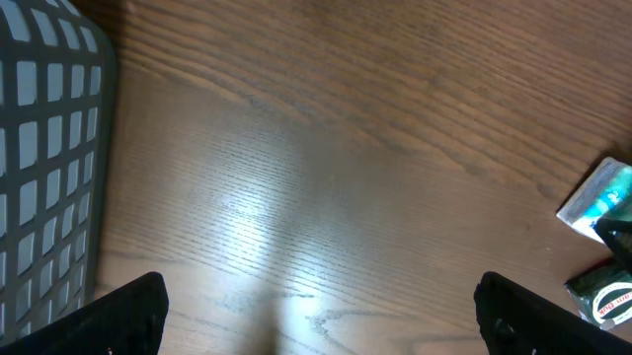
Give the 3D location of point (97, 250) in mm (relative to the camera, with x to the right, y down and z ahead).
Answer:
(-225, 74, 324)

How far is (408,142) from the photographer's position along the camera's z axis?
30.9cm

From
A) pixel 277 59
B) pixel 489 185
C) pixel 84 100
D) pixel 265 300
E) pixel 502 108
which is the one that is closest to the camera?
pixel 84 100

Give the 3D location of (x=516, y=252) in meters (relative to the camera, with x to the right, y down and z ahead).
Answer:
(0.222, 0.083, 0.355)

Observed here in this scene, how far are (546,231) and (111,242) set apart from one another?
0.46 metres

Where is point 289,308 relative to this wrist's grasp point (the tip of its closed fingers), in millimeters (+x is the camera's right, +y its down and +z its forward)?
(-30, 112, 264)

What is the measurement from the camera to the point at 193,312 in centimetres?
35.4

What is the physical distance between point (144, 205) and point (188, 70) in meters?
0.14

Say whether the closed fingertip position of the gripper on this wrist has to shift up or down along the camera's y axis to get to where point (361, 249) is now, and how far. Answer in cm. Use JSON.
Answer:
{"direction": "down", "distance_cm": 4.3}

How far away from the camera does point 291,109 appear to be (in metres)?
0.29

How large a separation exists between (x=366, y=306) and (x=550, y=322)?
0.32m

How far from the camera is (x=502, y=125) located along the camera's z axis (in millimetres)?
309

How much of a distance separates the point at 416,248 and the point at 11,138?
0.34m

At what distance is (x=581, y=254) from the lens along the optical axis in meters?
0.36

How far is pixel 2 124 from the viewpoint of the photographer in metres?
0.16

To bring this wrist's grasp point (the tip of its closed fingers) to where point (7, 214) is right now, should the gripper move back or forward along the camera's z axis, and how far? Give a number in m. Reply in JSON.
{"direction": "forward", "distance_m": 0.080}

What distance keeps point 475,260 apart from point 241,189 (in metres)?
0.27

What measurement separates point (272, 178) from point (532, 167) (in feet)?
0.87

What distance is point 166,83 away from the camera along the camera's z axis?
280 millimetres

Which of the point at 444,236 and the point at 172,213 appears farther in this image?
the point at 444,236

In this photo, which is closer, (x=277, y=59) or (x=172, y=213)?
(x=277, y=59)

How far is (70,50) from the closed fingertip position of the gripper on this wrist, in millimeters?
219

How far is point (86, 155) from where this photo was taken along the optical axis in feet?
0.83

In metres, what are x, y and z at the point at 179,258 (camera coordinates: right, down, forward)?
(-0.144, 0.084, 0.333)

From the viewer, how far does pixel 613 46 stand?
0.29 metres

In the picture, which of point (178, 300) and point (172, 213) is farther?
point (178, 300)

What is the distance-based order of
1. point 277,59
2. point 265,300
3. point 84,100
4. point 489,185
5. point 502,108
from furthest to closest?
point 265,300 > point 489,185 > point 502,108 > point 277,59 > point 84,100
